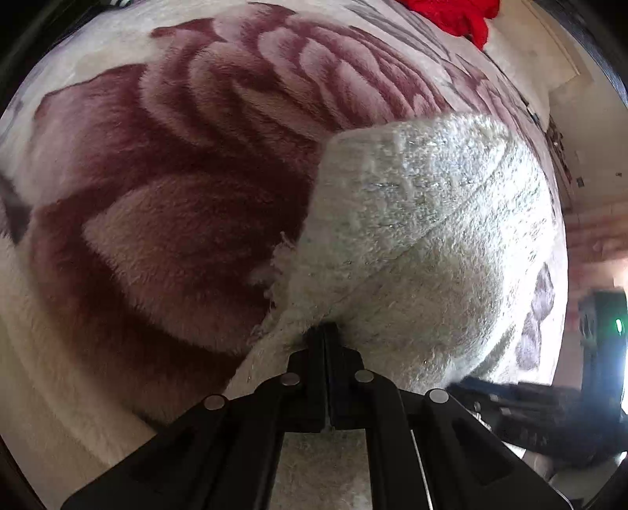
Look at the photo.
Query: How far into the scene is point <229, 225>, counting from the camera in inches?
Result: 4.0 inches
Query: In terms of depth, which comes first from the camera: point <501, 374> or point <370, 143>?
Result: point <370, 143>
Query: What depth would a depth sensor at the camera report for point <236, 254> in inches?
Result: 4.0 inches
